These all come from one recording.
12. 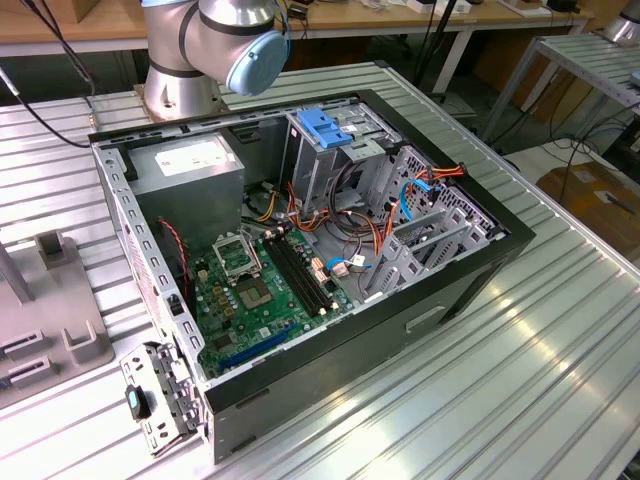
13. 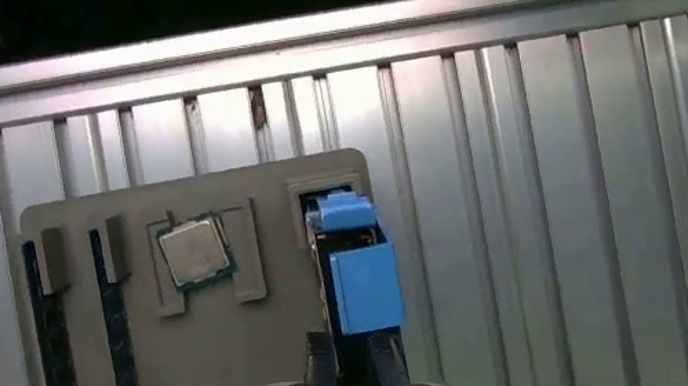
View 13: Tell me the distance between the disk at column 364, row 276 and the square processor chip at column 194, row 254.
roughly 163 mm

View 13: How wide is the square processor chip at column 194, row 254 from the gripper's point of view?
I'd say 34 mm.

